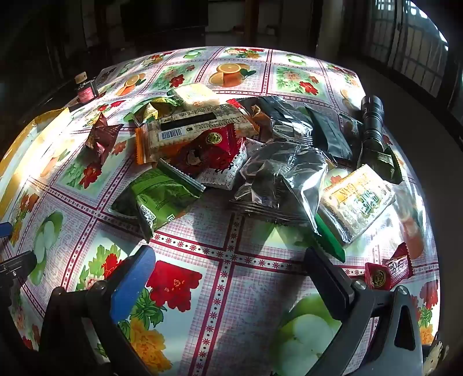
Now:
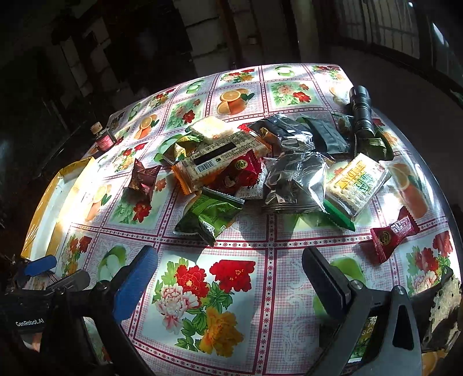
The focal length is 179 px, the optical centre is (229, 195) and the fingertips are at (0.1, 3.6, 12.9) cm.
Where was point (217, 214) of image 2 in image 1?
[165, 197]
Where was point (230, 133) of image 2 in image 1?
[215, 104]
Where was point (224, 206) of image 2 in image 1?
[176, 189]
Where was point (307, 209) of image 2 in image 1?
[292, 221]
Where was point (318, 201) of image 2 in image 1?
[309, 213]
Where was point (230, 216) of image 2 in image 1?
[184, 204]
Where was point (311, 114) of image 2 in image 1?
[315, 107]
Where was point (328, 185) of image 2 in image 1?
[323, 194]
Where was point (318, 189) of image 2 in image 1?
[312, 196]
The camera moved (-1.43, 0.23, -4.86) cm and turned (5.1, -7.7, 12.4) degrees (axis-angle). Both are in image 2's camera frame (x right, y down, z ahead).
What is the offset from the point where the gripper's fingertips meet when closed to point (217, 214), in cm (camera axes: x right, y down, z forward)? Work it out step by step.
Same point in image 1: (165, 197)
Lens distortion: too large to triangulate
Depth ≈ 17.1 cm
Right of the camera = (x - centre x) · depth / focal length = (217 - 229) · 17.1 / 179 = -1.1 cm
Down from the camera = (y - centre y) · depth / focal length = (214 - 195) · 17.1 / 179 = 1.8 cm
From the fingertips = (right, down, depth) - fingertips = (-1.1, 1.8, 17.1) - (0.1, 3.6, 12.9) = (-1.2, -1.8, 4.2) cm
Between the fingers? no
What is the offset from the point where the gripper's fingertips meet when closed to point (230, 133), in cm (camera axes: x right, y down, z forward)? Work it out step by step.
Same point in image 1: (215, 104)
Lens distortion: small
Without the rotation = (215, 104) rotated by (-5.1, 7.7, -12.4) degrees = (222, 126)
Shift in x = 222 - 230 = -8 px, too small to triangulate
Depth ≈ 26.5 cm
Right of the camera ≈ 0.2 cm
Down from the camera ≈ -9.6 cm
From the fingertips = (right, down, depth) - fingertips = (0.2, -9.6, 26.5) - (0.1, 3.6, 12.9) = (0.1, -13.2, 13.6) cm
Between the fingers? no
